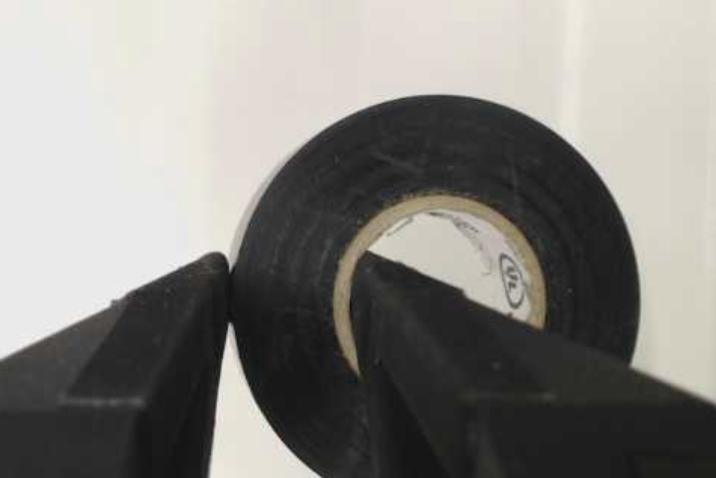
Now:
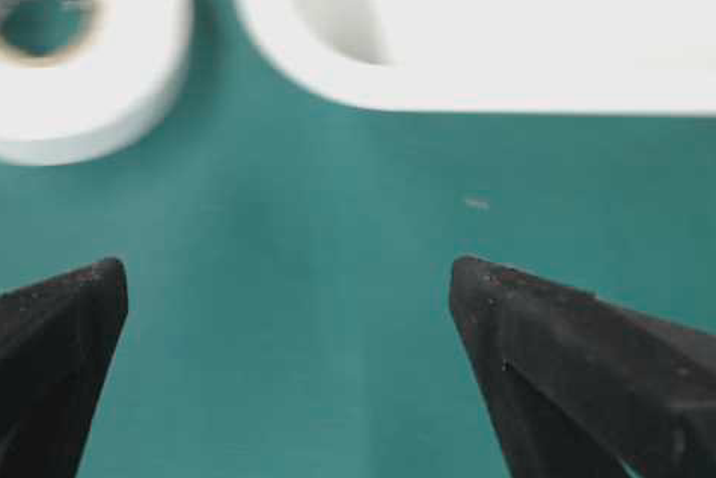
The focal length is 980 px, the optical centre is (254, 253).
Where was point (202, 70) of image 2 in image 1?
out of view
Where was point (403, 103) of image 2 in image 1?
out of view
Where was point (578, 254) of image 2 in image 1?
out of view
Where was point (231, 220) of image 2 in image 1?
out of view
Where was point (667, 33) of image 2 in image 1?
out of view
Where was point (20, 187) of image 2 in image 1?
out of view
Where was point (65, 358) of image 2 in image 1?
on the gripper
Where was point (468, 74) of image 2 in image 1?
out of view
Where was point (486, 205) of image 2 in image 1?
out of view
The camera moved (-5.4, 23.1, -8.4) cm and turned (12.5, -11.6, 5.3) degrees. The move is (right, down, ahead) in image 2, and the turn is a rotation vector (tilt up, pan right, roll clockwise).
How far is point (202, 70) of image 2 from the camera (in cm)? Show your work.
In image 1: out of view, so can't triangulate
Depth by eye ≈ 27.5 cm
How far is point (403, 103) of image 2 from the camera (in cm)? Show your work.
In image 1: out of view, so can't triangulate
Depth by eye ≈ 23.1 cm
